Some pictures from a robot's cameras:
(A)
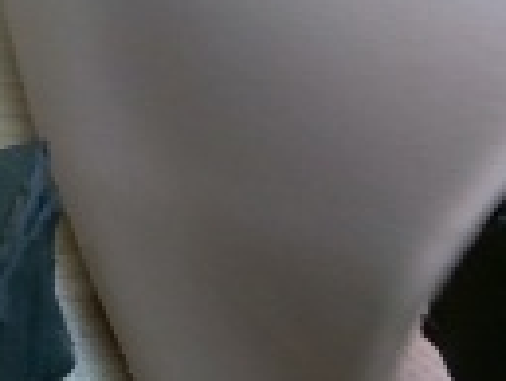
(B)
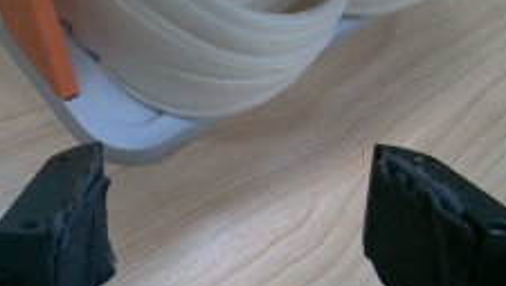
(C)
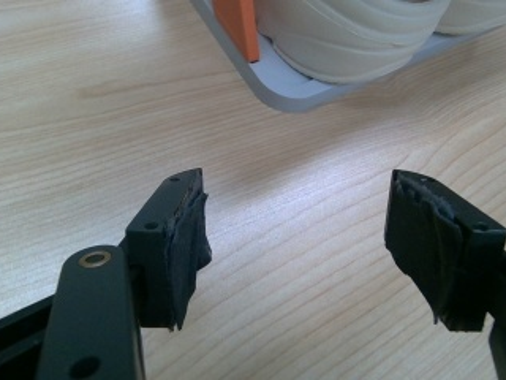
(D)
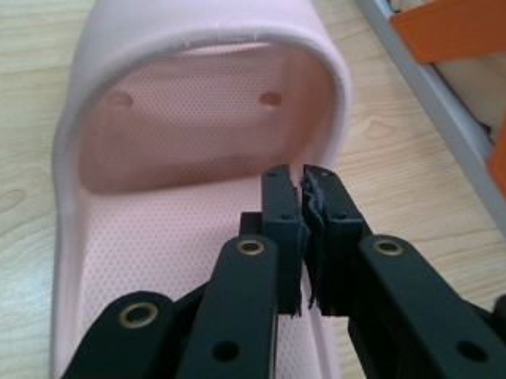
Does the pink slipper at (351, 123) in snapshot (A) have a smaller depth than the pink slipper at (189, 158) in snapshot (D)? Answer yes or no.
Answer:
Yes.
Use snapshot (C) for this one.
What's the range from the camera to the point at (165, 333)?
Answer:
5.3 in.
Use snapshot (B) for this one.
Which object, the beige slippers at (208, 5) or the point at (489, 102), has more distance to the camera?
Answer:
The point at (489, 102).
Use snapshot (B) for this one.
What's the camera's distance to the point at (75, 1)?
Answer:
6.4 in.
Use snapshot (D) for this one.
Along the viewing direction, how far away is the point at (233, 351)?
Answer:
2.0 in.
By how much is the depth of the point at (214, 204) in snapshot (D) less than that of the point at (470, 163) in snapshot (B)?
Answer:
3.8 in.
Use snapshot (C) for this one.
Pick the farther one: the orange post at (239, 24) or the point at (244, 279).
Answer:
The orange post at (239, 24).
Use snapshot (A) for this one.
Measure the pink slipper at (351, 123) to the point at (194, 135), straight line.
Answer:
0.9 in.
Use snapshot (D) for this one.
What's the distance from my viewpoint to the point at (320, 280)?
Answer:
3.3 in.
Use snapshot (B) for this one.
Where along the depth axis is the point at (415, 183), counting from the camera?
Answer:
3.6 in.
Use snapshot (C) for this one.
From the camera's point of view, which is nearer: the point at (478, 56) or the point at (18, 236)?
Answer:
The point at (18, 236).
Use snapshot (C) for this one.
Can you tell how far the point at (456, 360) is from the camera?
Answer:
5.9 in.
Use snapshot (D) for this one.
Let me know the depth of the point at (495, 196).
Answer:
6.8 in.
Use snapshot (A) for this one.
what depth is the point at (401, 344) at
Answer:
3.2 in.
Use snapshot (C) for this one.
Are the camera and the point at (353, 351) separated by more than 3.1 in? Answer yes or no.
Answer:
Yes.
